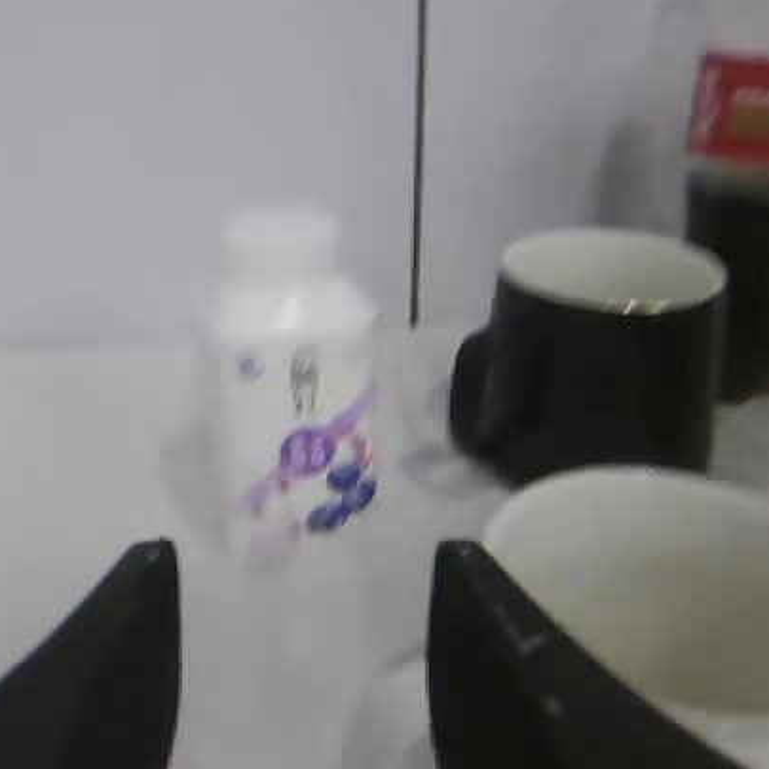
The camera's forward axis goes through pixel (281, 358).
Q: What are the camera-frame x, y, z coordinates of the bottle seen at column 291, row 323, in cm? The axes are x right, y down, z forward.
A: (0.3, -1.1, 29.1)
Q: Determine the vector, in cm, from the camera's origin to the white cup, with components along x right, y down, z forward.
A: (9.9, 5.5, 20.7)
